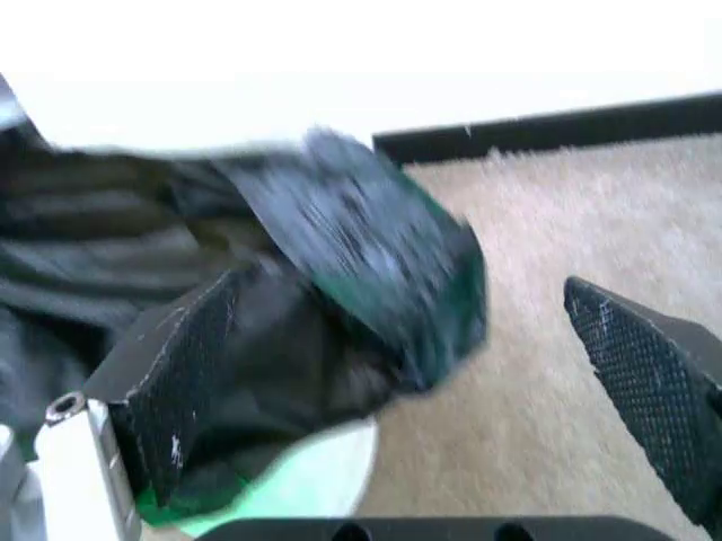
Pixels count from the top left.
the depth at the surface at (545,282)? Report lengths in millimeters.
about 461 millimeters

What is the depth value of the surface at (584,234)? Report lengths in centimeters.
about 48.5 centimeters

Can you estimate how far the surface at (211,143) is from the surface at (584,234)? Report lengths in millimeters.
about 607 millimeters

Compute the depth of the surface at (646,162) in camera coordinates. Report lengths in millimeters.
about 523 millimeters

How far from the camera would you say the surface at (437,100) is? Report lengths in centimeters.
about 56.0 centimeters

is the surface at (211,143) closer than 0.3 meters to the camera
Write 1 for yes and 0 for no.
0

